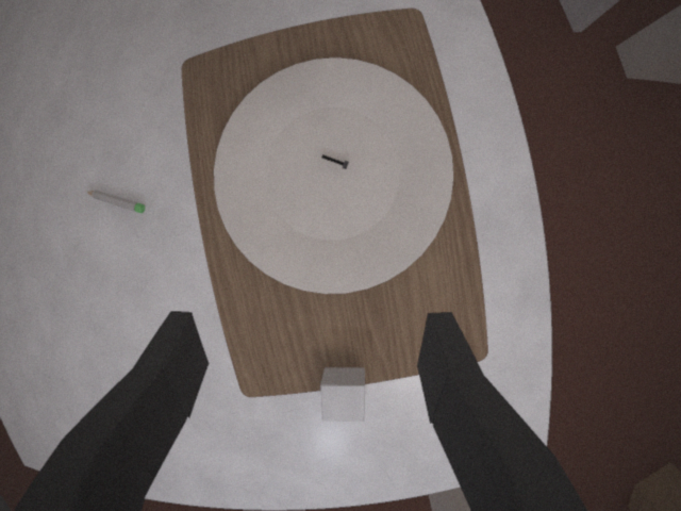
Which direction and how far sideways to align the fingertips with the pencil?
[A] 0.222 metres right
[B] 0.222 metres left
[B]
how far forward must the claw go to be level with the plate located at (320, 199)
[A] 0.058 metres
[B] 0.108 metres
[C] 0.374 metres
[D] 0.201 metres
[D]
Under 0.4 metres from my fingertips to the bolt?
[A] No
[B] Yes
[B]
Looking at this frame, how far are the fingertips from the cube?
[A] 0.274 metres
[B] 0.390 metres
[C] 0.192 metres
[C]
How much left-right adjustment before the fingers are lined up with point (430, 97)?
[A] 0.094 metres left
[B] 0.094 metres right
[B]
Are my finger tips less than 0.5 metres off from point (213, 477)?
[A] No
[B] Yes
[B]
